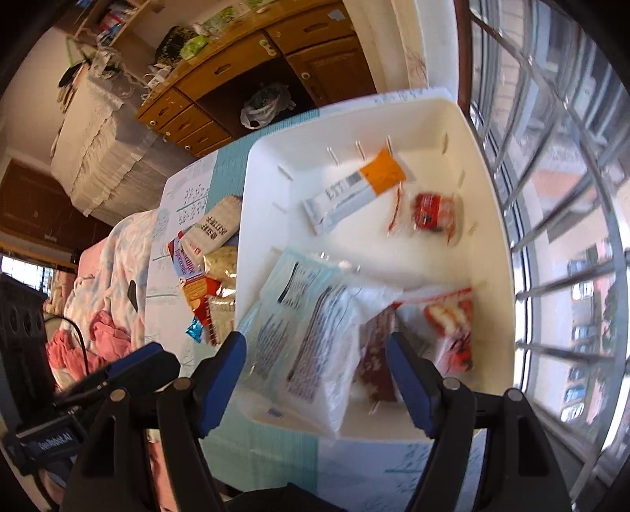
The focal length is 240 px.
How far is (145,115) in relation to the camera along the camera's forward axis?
0.814 metres

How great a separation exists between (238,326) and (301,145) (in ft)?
0.731

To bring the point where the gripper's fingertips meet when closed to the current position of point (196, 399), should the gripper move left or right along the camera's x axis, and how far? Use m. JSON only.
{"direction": "left", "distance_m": 0.042}

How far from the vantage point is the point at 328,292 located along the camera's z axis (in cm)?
19.1

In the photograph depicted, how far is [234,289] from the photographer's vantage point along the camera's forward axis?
292mm

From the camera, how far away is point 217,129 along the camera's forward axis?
40.92 inches

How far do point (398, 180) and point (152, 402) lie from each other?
29.5cm

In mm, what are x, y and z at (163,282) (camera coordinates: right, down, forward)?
(-315, 23, 426)

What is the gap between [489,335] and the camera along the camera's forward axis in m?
0.175

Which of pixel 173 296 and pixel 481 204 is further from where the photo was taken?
pixel 173 296

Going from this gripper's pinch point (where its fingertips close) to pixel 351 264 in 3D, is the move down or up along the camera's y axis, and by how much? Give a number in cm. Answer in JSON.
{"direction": "up", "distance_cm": 4.4}

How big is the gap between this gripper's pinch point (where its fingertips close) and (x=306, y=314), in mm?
62

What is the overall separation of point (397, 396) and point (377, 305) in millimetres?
91

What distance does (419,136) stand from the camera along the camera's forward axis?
0.239 metres

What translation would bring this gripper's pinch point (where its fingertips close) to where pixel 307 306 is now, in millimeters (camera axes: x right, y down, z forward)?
(-8, -8, 64)

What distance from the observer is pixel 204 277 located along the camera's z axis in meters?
0.313

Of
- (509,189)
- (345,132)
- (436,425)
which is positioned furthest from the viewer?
(509,189)

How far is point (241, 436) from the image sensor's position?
11.55 inches

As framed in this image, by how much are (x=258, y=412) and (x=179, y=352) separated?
0.271 m

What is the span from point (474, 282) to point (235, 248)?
291 millimetres

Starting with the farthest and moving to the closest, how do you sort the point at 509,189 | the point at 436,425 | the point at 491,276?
the point at 509,189 → the point at 491,276 → the point at 436,425

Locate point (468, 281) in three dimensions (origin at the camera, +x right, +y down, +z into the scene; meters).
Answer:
(0.162, 0.012, 0.219)

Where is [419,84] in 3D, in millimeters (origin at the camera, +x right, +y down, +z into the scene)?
(169, -303, 277)

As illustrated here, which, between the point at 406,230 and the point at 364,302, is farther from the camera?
the point at 406,230

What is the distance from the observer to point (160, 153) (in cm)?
110.2

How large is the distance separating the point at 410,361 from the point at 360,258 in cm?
19.4

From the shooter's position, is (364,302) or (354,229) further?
(354,229)
